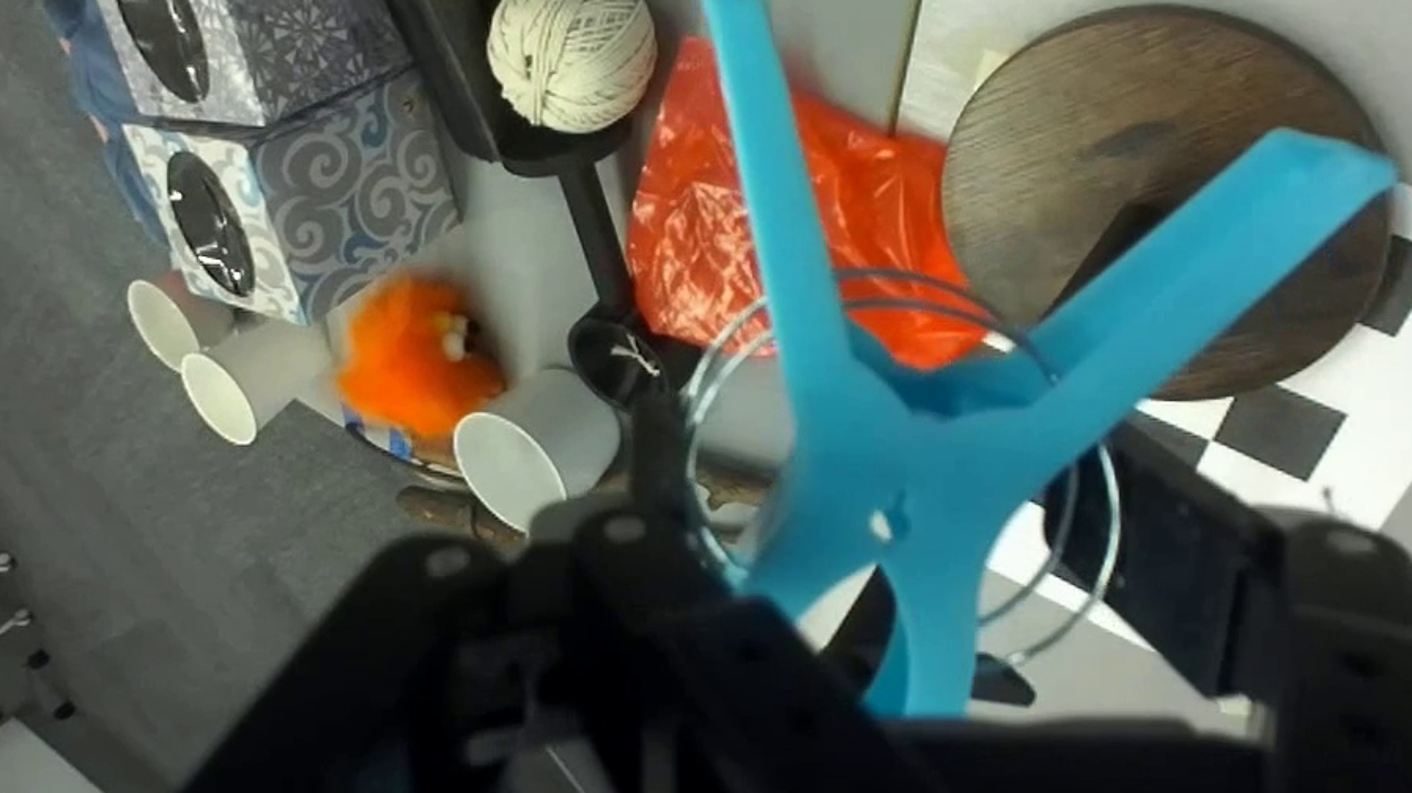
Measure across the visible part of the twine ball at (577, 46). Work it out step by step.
Actual size ≈ 7.9 cm
Edge pixels: (500, 85), (647, 12)
Apparent size = √((647 − 500)² + (85 − 12)²) = 164 px
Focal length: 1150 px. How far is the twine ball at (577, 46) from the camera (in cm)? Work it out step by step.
Distance from the camera = focal length × actual size ÷ apparent size = 1150 × 7.9 ÷ 164 = 55.4 cm
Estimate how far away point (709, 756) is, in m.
0.087
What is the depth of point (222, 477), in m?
3.181
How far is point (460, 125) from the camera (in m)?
0.642
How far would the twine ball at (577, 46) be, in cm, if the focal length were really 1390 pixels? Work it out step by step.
Distance from the camera = focal length × actual size ÷ apparent size = 1390 × 7.9 ÷ 164 = 67.0 cm
